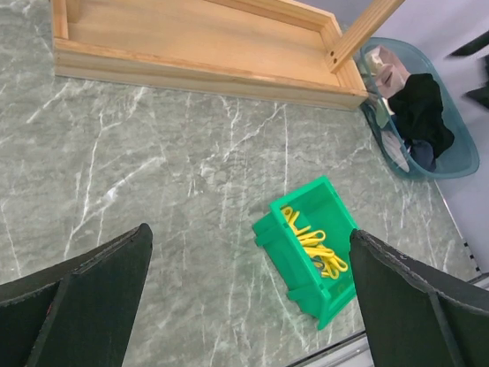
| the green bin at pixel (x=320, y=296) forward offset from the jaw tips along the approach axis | 10.1 centimeters |
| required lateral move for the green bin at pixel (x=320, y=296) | right |
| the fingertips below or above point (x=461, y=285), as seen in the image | above |
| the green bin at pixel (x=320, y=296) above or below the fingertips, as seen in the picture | below |
